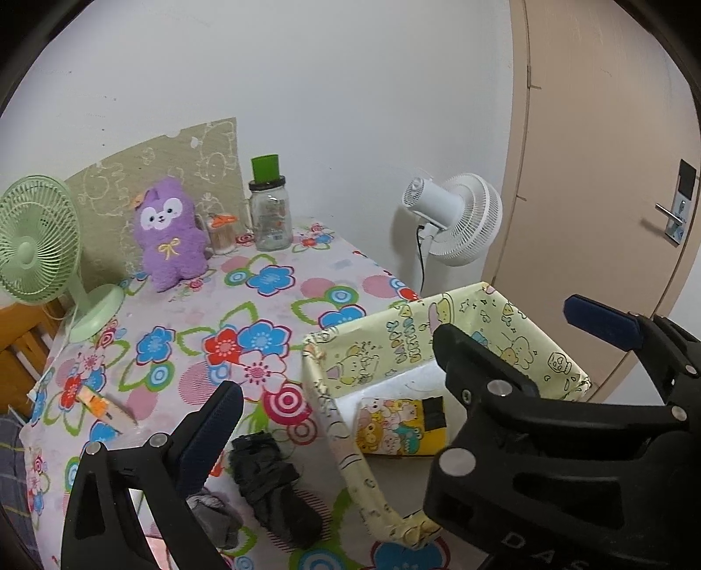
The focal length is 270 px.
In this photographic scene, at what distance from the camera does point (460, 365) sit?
0.08 meters

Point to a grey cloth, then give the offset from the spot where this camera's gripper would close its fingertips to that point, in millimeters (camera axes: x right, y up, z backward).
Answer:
[215,518], offset (-107, -129, -9)

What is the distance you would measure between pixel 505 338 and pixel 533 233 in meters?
0.99

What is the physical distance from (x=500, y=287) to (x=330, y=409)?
1301mm

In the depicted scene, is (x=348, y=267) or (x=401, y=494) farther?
(x=348, y=267)

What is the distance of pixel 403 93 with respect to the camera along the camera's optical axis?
0.58 meters

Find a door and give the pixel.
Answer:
(614, 176)

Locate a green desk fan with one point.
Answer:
(40, 246)

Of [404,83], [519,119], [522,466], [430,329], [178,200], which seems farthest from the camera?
[519,119]

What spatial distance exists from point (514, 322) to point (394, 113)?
2.219 feet

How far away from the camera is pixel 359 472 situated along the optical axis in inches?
4.81

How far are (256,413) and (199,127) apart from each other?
55.3 cm

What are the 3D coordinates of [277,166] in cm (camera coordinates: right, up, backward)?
(-14.0, 25.7, -43.5)

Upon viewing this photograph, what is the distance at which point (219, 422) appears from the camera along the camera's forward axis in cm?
8.7

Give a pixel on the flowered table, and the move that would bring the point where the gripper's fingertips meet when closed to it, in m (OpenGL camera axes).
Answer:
[272, 307], offset (-0.118, 0.033, -0.250)

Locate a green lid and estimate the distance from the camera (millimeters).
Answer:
(266, 169), 425 millimeters

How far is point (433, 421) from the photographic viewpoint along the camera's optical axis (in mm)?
193

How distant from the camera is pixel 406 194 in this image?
69.5 cm

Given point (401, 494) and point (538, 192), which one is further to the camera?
point (538, 192)

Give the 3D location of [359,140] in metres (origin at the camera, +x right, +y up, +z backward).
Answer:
(0.015, 0.436, -0.614)

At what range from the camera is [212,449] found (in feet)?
0.26

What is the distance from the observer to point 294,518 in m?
0.15

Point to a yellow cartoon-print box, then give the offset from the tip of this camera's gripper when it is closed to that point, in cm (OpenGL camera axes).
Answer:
[394,347], offset (3.7, -0.1, -10.6)
